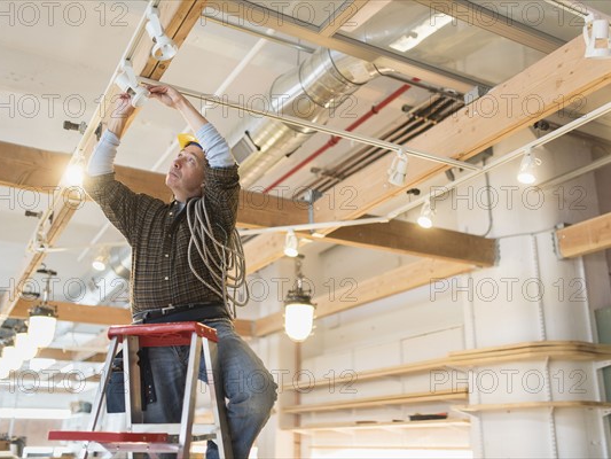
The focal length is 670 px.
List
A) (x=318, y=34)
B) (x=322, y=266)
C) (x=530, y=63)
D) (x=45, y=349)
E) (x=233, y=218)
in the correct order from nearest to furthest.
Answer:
(x=233, y=218) < (x=318, y=34) < (x=530, y=63) < (x=322, y=266) < (x=45, y=349)

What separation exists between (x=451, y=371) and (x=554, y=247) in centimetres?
151

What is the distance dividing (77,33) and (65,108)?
92cm

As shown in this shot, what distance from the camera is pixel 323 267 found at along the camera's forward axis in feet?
28.4

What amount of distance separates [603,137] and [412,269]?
1921 millimetres

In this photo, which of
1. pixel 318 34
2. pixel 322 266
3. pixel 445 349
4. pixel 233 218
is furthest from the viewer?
pixel 322 266

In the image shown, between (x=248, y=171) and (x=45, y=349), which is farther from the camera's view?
(x=45, y=349)

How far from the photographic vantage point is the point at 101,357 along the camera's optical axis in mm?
12221

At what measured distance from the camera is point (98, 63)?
4.48 m

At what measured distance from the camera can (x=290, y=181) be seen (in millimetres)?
6475

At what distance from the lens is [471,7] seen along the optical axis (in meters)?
3.56

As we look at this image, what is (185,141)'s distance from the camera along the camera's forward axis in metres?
2.61

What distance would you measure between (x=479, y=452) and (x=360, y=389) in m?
2.25

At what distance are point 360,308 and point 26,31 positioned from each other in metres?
4.89

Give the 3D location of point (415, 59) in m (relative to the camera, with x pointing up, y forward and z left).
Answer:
(1.00, 3.95, -0.65)

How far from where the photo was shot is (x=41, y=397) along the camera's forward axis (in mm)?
14548

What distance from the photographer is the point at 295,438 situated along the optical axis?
821 centimetres

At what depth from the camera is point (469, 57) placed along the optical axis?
432cm

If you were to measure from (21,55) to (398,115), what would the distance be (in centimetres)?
272

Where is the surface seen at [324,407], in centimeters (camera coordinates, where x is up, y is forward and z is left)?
(-195, 736, -21)

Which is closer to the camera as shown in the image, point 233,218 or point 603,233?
point 233,218

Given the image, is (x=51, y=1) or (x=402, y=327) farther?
(x=402, y=327)

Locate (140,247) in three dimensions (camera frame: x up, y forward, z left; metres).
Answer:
(-0.06, 2.35, 0.57)
